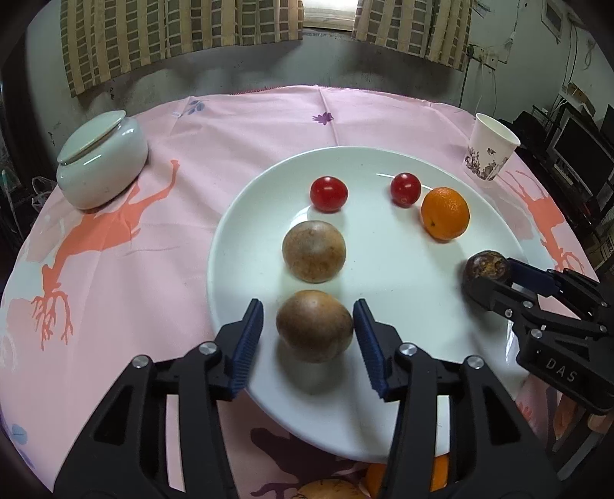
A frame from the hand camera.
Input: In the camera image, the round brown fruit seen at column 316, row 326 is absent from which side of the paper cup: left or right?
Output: right
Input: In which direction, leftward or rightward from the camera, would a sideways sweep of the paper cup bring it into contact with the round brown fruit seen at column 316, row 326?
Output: leftward
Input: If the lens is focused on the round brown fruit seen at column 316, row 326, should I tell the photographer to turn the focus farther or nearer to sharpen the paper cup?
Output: farther
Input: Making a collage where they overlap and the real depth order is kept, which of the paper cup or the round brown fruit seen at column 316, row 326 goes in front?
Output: the round brown fruit
